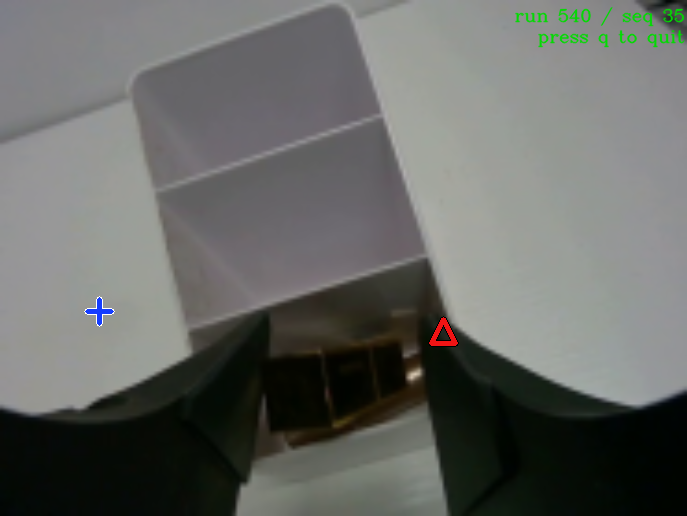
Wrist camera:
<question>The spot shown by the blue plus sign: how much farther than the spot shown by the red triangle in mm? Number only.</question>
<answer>158</answer>
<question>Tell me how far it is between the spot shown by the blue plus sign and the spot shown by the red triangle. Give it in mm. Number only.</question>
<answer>254</answer>
